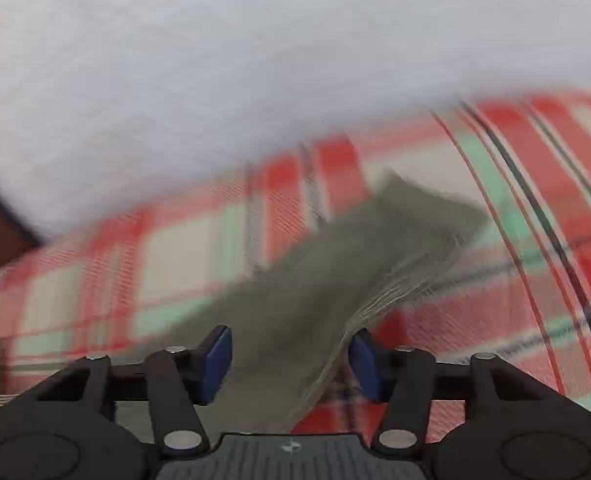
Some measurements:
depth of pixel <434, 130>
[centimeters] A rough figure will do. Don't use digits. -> twenty-nine centimetres
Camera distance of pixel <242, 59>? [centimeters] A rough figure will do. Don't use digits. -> thirty-one centimetres
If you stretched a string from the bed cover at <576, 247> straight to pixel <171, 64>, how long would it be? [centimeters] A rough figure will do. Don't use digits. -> thirty-six centimetres
